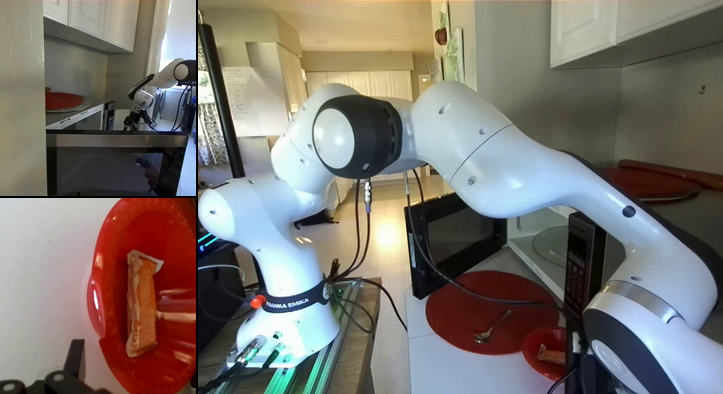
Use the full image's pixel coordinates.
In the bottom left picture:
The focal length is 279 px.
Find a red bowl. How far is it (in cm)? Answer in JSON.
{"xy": [180, 255], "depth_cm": 24.4}
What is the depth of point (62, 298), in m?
0.192
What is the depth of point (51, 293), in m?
0.186
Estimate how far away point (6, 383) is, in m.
0.107
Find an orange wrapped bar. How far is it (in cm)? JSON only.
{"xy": [144, 304], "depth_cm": 23.5}
